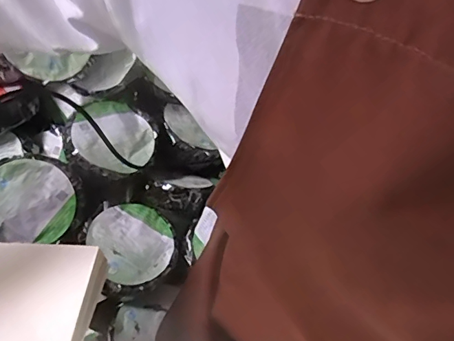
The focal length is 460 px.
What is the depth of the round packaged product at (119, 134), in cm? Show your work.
Edges: (70, 136), (155, 136)
Physical span ≈ 16.1 cm
Span in the image = 155 - 70 = 85 px
Distance = focal length · physical span / span in the image = 460 · 16.1 / 85 = 87.1 cm
